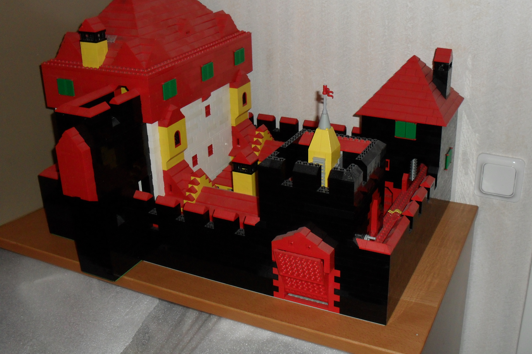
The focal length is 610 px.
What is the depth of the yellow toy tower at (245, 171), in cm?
87.7
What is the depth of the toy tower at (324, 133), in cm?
78.5
